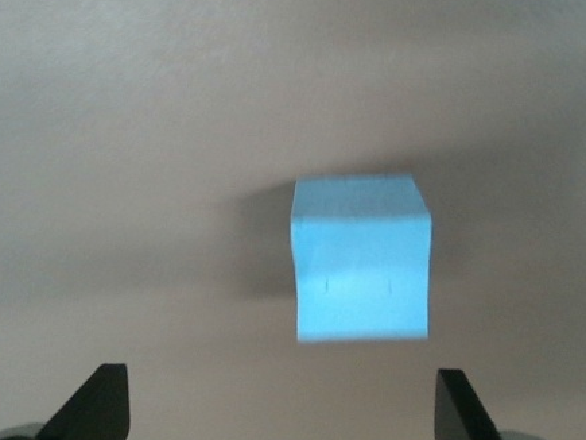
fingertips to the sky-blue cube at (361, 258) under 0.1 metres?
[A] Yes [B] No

A

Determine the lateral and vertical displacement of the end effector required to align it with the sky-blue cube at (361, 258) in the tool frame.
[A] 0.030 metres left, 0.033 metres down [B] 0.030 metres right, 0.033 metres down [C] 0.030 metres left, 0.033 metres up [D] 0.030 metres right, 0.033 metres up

D

